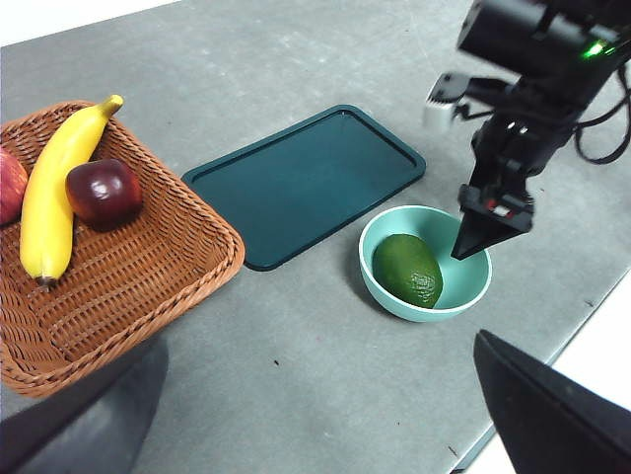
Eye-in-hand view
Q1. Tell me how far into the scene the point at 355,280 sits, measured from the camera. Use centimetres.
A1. approximately 45.0 centimetres

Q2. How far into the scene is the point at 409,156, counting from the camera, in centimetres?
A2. approximately 56.5 centimetres

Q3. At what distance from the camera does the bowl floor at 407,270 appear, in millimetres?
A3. approximately 405 millimetres

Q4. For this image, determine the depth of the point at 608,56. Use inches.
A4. approximately 11.8 inches

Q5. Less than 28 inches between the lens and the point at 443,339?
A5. yes

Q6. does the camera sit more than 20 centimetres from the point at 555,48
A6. yes

